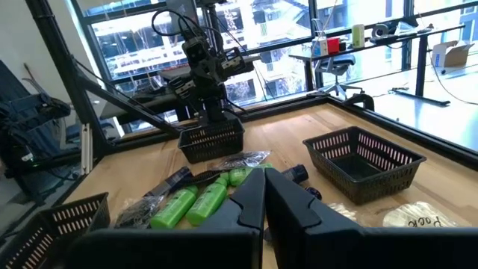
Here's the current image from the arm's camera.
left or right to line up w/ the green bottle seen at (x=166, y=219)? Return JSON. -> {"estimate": "left"}
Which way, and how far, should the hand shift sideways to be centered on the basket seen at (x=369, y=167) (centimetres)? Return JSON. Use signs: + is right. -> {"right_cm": 20.7}
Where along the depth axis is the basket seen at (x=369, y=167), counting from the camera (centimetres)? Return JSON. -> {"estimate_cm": 41.9}
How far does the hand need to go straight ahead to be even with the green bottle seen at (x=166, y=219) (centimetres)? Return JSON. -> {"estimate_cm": 19.5}
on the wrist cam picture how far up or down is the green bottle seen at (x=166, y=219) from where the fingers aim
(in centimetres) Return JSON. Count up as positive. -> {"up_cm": -18.8}
